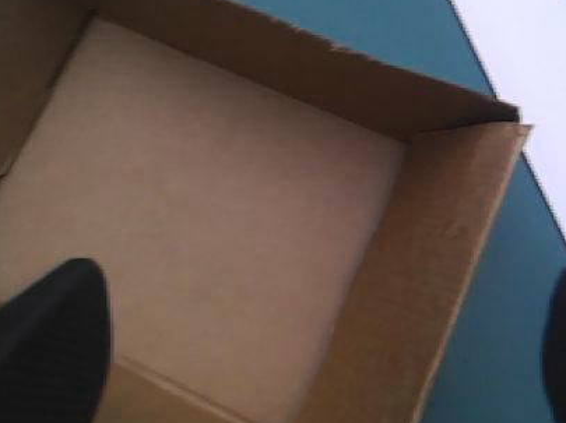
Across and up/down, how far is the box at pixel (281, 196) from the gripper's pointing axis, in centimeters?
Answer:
left by 2.5 centimeters, down by 10.6 centimeters
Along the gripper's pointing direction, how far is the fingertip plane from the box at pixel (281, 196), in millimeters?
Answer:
260 millimeters
